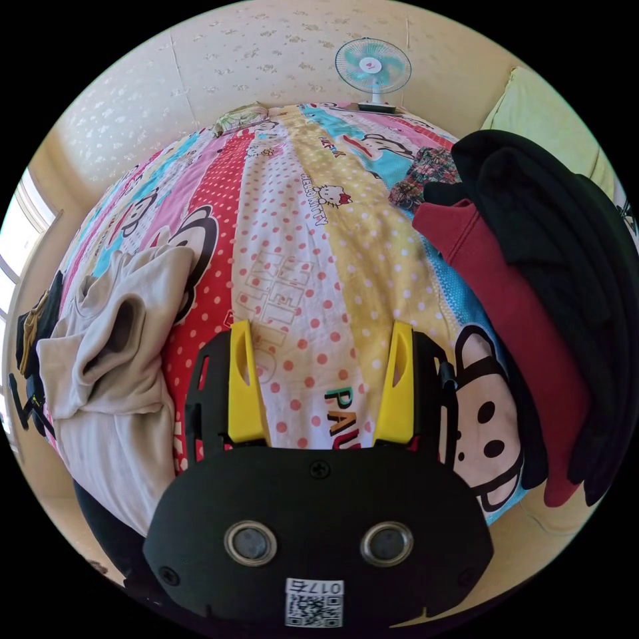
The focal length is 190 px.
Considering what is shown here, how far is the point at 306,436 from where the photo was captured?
0.120 metres

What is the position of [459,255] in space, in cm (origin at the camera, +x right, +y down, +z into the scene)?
(11.1, -5.6, 11.8)

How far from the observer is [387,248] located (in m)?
0.182

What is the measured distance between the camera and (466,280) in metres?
0.122

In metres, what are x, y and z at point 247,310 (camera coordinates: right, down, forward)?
(-0.066, -0.014, 0.162)

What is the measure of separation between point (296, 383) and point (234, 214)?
229 millimetres

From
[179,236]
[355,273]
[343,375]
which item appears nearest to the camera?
[343,375]

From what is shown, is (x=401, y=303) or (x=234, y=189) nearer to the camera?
(x=401, y=303)

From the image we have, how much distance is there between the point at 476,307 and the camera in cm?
15.3

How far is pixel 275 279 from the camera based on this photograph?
172 mm

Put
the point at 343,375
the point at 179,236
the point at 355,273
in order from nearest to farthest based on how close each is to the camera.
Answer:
1. the point at 343,375
2. the point at 355,273
3. the point at 179,236

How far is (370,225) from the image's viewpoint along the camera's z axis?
0.189 m

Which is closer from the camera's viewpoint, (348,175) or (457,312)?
(457,312)

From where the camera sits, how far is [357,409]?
12.1 cm

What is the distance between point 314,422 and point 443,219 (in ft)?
0.618

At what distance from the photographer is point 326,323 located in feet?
0.491

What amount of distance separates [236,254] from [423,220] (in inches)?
7.46

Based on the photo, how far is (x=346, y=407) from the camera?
0.403ft

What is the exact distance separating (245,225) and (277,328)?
148 millimetres

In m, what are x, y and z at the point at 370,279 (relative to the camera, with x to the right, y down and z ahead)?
(0.047, -0.044, 0.167)

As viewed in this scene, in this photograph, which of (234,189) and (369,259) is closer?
(369,259)

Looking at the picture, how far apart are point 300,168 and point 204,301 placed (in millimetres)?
254
